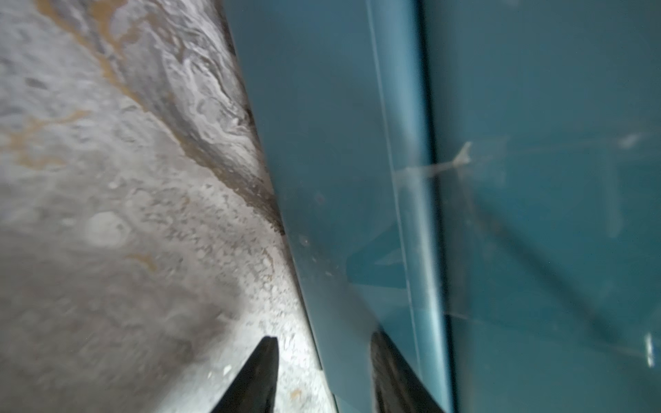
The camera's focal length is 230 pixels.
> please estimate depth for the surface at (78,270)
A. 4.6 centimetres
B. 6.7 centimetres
B
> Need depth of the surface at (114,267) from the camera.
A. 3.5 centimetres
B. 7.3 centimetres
B
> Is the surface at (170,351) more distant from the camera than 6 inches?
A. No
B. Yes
A
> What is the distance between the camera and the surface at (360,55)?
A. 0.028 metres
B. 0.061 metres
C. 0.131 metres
B
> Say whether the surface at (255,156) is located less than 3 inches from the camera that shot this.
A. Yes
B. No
B
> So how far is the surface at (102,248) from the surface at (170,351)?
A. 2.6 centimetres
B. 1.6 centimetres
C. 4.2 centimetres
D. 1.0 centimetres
C
